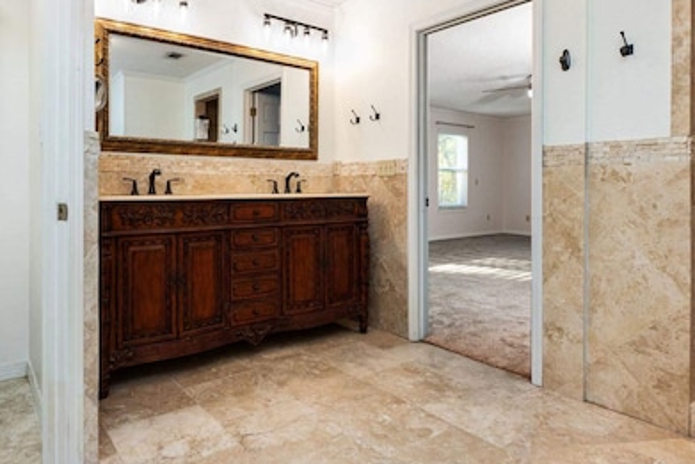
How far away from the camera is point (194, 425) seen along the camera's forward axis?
2.02 m

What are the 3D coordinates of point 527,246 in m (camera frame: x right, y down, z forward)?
(2.85, 0.19, 8.30)

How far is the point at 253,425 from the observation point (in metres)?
2.05

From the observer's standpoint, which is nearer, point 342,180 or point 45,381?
point 45,381

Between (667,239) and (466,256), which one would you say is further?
(466,256)

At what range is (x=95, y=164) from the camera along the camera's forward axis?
156 cm

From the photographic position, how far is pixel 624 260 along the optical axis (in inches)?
90.2

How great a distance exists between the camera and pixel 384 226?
11.0 feet

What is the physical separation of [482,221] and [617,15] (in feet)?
24.8

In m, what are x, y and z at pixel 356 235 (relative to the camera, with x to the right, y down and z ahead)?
(0.04, 0.01, 3.24)

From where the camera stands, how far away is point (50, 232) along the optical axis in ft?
5.08

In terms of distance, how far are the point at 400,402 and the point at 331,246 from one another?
109 centimetres

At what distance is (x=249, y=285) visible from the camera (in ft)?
8.99

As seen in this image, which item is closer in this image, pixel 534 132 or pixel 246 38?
pixel 534 132

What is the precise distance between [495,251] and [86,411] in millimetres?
6621

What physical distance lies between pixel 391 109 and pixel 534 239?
1254mm

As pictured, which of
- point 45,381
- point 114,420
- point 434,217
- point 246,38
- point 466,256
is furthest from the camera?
point 434,217

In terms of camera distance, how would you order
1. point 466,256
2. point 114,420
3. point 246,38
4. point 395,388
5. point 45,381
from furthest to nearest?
point 466,256 → point 246,38 → point 395,388 → point 114,420 → point 45,381

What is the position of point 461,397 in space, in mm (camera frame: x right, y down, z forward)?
(514, 763, 2421)

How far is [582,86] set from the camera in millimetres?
2351

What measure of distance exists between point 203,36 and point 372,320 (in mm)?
2216

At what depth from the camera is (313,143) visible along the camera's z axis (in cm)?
355

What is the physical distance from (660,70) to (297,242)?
1938 mm
